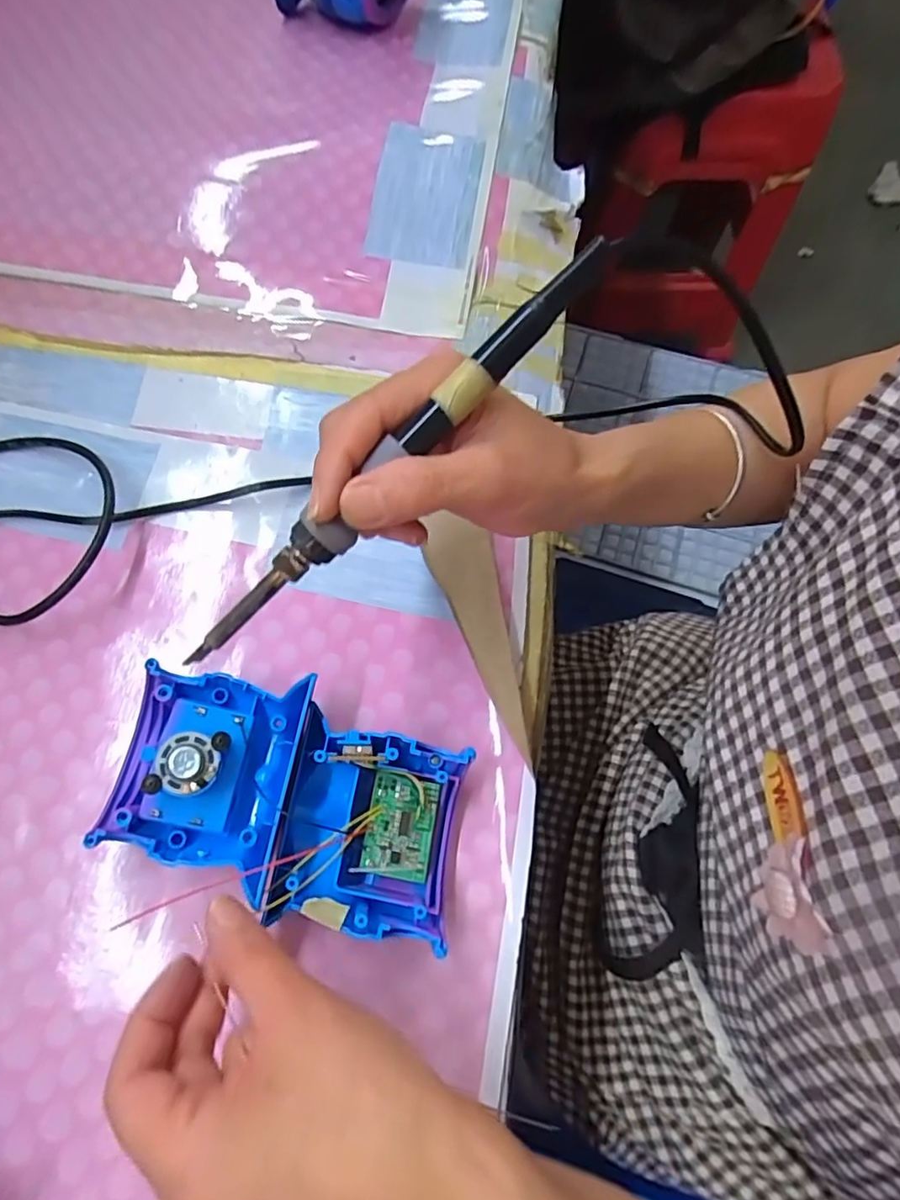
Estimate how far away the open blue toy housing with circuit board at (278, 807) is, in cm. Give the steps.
Edge pixels: (95, 822), (447, 949)
Real size ≈ 17.1 cm
Apparent size = √((447 − 95)² + (949 − 822)²) = 374 px
Focal length ≈ 600 px
Distance from the camera = focal length × real size ÷ apparent size = 600 × 17.1 ÷ 374 = 27.4 cm
